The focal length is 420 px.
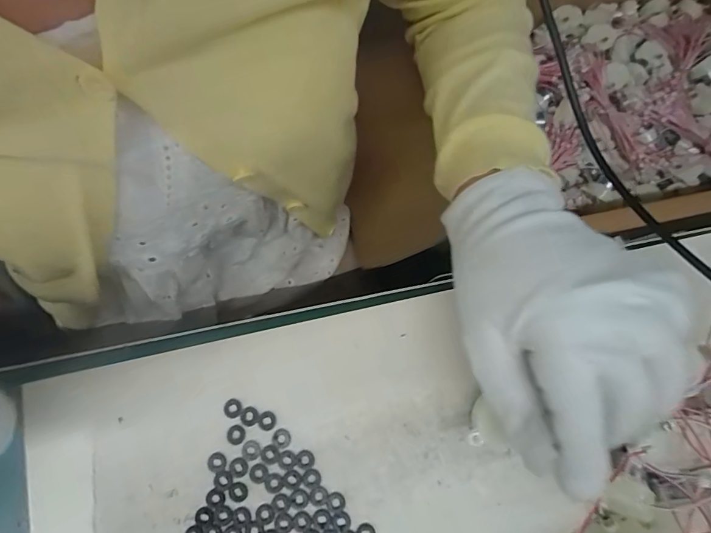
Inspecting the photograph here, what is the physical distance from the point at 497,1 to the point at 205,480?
0.36 m

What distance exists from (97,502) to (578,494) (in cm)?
25.1

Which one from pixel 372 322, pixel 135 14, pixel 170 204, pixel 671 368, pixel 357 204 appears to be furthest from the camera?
pixel 357 204

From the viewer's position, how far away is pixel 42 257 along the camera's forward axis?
9.08 inches

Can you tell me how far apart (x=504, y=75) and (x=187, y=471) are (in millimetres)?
302

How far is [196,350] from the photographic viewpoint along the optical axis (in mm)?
254

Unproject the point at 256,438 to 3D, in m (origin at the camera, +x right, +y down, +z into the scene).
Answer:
(-0.057, 0.099, 0.242)

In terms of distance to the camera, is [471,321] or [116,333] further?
[116,333]

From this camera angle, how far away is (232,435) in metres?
0.24

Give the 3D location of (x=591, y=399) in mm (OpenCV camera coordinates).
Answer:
(100, 56, 179)

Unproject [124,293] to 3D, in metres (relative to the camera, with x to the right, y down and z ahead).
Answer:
(-0.171, 0.020, 0.313)

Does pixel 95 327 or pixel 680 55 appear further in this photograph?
pixel 680 55

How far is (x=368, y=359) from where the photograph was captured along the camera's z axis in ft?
0.83

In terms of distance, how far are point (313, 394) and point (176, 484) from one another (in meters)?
0.09

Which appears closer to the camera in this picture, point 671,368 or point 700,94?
point 671,368

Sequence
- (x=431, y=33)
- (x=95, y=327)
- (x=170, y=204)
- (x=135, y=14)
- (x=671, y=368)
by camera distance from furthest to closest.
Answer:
(x=95, y=327) > (x=431, y=33) > (x=170, y=204) > (x=671, y=368) > (x=135, y=14)

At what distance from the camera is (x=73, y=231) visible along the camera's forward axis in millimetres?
216

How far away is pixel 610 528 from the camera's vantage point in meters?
0.22

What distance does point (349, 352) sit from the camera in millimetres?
255

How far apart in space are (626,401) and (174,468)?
23.3 cm

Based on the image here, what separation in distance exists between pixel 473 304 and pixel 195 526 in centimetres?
19.5

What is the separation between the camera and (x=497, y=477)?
236mm

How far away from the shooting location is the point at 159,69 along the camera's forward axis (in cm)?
17.7
